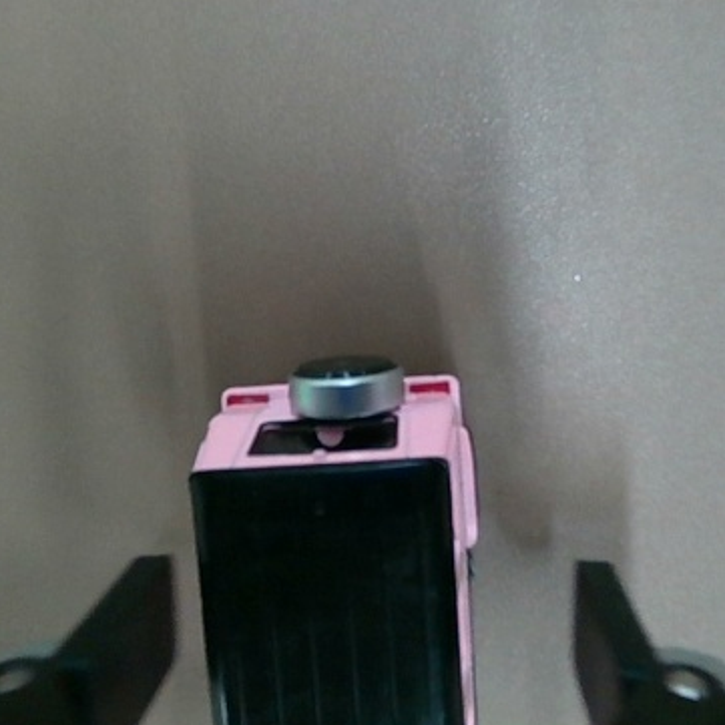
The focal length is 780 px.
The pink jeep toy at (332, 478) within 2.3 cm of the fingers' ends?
nope

